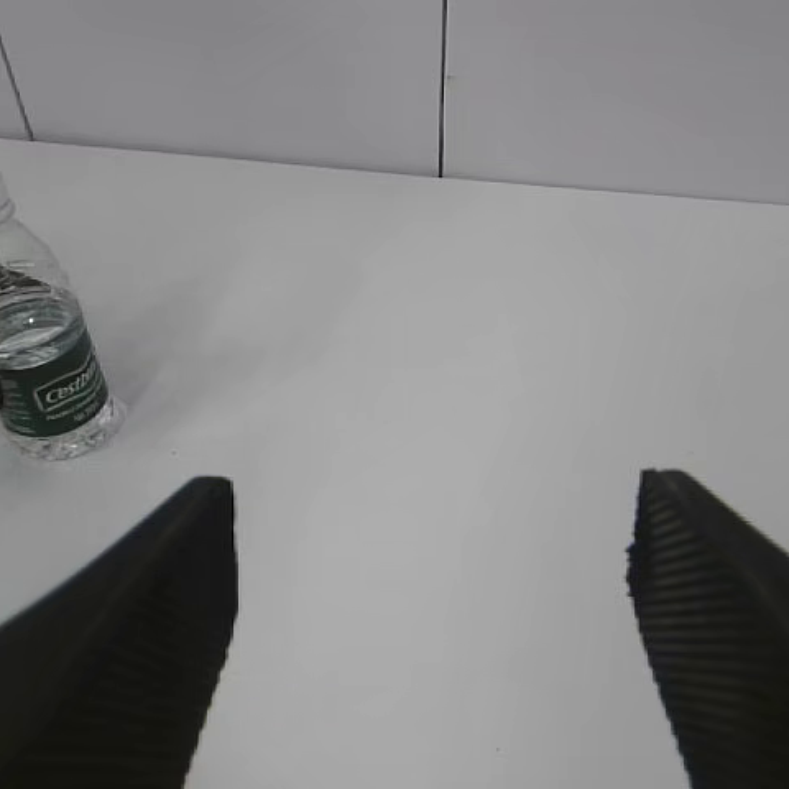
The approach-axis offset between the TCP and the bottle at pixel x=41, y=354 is 30.0 centimetres.
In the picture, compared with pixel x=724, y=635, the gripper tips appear higher.
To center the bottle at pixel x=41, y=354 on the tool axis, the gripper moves 20.5 centimetres left and 10.0 centimetres down.
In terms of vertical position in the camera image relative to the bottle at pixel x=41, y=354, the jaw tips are further down.
